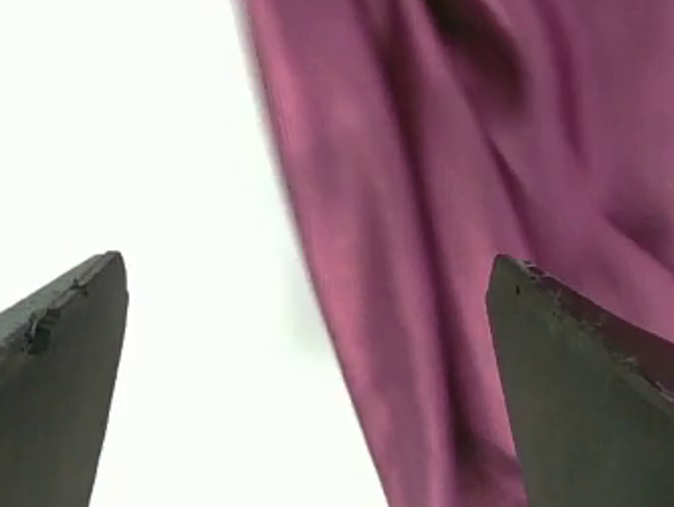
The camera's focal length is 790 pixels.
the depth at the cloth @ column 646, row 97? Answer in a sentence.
The distance between the lens and the cloth @ column 646, row 97 is 21.1 cm.
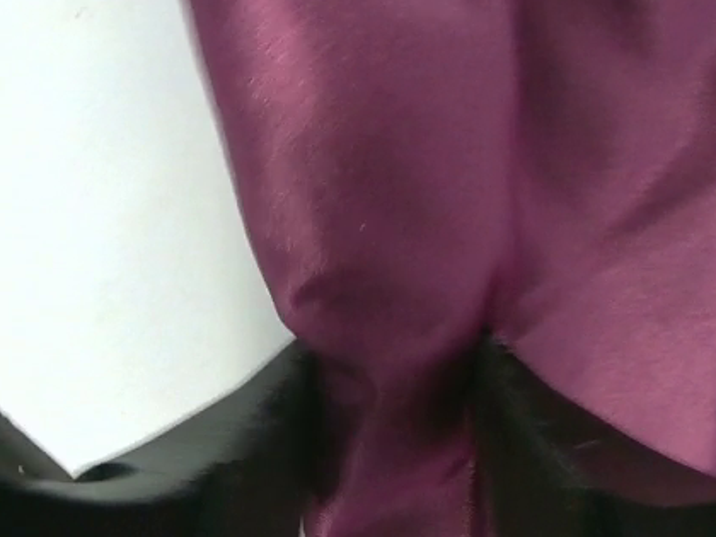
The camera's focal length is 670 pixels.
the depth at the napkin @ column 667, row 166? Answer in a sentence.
The distance between the lens and the napkin @ column 667, row 166 is 13.8 cm.
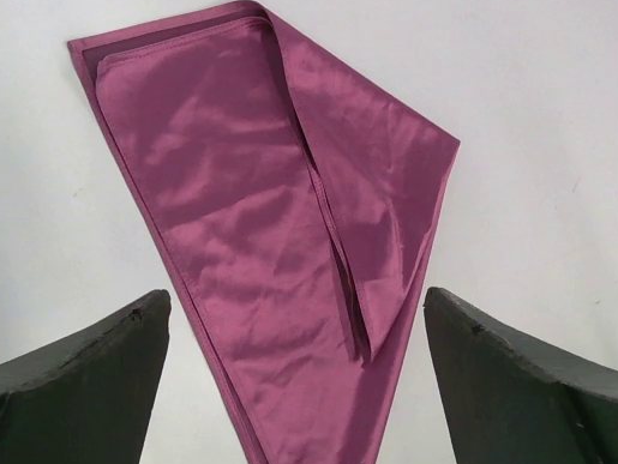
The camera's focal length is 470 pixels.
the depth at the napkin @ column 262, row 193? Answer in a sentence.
The distance between the lens and the napkin @ column 262, row 193 is 38.3 cm.
